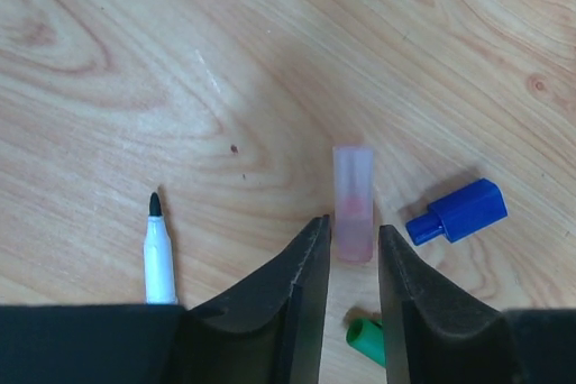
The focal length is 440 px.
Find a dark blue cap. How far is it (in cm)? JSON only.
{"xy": [474, 207], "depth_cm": 14.7}
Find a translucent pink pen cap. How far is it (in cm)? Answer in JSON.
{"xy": [352, 160], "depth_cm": 14.5}
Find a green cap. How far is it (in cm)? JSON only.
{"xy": [364, 336], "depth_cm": 15.5}
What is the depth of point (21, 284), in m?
0.137
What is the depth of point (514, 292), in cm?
17.4
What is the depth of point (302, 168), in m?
0.145
